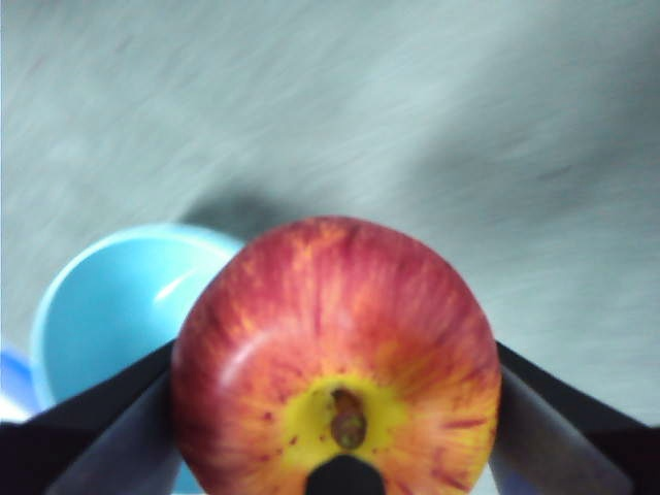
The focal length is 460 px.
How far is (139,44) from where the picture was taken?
232mm

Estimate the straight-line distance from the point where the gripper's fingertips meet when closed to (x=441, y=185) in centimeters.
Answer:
12.3

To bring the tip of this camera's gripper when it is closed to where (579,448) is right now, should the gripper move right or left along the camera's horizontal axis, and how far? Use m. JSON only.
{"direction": "right", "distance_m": 0.041}

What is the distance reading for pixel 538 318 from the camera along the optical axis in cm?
23.5

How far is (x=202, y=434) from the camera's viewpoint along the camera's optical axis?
0.084 metres

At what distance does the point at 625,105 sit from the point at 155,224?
0.238m

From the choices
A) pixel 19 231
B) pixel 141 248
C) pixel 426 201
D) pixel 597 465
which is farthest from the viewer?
pixel 19 231

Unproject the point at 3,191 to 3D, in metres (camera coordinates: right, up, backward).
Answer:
(-0.180, 0.029, -0.250)

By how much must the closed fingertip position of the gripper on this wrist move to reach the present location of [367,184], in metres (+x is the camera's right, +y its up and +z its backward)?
(0.015, 0.057, -0.099)

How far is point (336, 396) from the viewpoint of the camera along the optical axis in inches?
3.22

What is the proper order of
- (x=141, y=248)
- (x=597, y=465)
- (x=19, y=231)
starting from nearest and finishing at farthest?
(x=597, y=465), (x=141, y=248), (x=19, y=231)

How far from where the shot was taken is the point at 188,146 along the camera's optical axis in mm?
238

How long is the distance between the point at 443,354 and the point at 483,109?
0.171m

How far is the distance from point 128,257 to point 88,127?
78mm

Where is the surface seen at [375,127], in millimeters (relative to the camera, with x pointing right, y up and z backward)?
(18, 58, -228)

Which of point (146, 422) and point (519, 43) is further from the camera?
point (519, 43)

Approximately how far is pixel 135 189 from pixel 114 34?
77 mm

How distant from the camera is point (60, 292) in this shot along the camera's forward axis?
196mm

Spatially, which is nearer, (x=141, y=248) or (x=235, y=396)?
(x=235, y=396)

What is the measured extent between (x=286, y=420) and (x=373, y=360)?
18 millimetres

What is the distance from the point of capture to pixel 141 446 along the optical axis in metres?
0.089

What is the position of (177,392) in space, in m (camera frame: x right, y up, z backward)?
(-0.031, -0.028, -0.090)

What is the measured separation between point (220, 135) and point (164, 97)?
3.4 centimetres

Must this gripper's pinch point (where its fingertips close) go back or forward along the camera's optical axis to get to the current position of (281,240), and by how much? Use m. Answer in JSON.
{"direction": "back", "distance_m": 0.044}

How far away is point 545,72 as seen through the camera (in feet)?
0.716

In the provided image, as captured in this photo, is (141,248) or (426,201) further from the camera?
(426,201)

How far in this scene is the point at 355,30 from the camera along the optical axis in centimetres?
22.3
